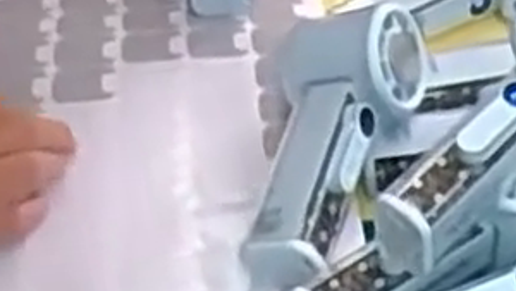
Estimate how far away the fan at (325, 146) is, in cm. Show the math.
Edge pixels: (364, 6), (311, 280)
Physical span: about 13.7 cm
Apparent span = sqrt((364 - 311)^2 + (280 - 6)^2) = 279 px
Focal length: about 1220 px
Depth = focal length * physical span / apparent span = 1220 * 13.7 / 279 = 59.9 cm
